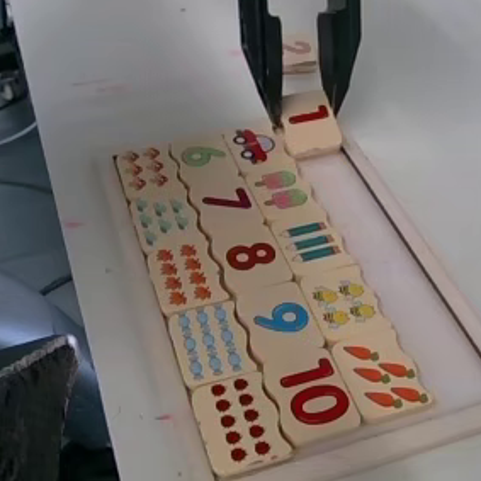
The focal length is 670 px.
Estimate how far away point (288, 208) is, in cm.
30.7
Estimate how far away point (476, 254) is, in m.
0.29
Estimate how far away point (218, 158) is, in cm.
32.9
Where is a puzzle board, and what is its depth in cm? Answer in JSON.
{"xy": [420, 376], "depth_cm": 25.1}
